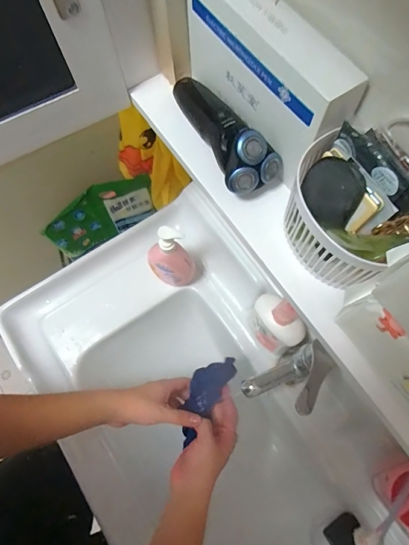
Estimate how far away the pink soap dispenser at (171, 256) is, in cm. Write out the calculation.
Opposite edges: (158, 228), (185, 286)
True size ≈ 11.7 cm
Size in the image = √((185 - 158)² + (286 - 228)²) = 64 px
Focal length ≈ 350 px
Distance from the camera = focal length × true size / size in the image = 350 × 11.7 / 64 = 64.0 cm
